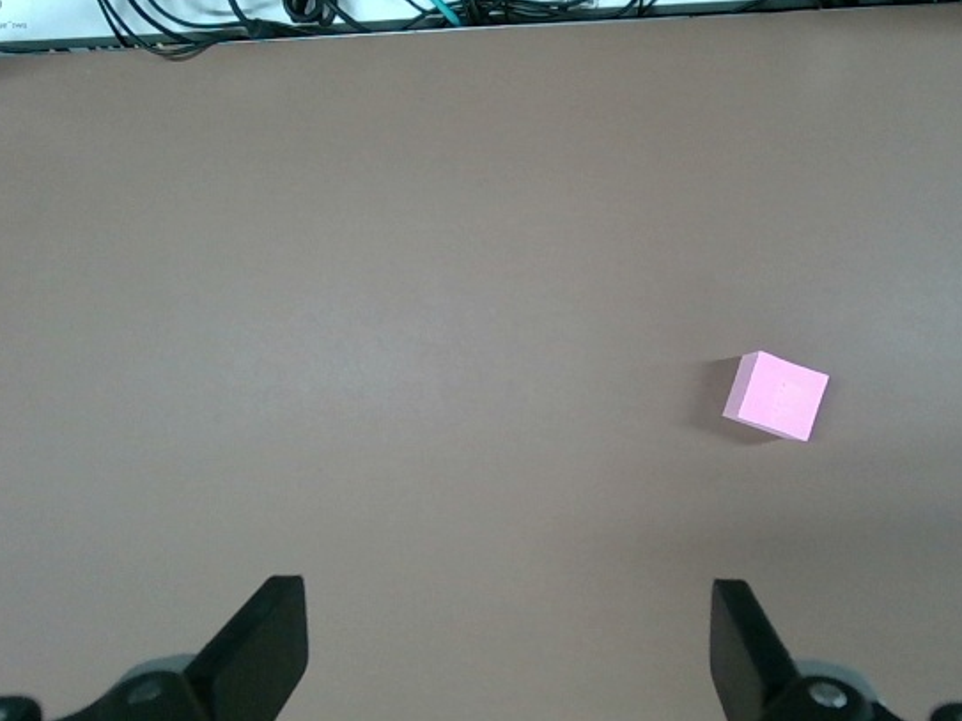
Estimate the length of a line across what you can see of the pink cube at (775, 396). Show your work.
True size ≈ 6.1 cm
Endpoints: (764, 429), (787, 362)
Apparent size = √((787 − 764)² + (429 − 362)²) = 71 px
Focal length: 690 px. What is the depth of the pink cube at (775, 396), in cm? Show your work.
Depth = focal length × true size / apparent size = 690 × 6.1 / 71 = 59.3 cm
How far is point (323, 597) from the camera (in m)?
0.65
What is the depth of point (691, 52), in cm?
66.8
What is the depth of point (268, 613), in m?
0.13
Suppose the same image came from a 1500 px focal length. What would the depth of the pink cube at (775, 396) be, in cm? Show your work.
Depth = focal length × true size / apparent size = 1500 × 6.1 / 71 = 128.9 cm
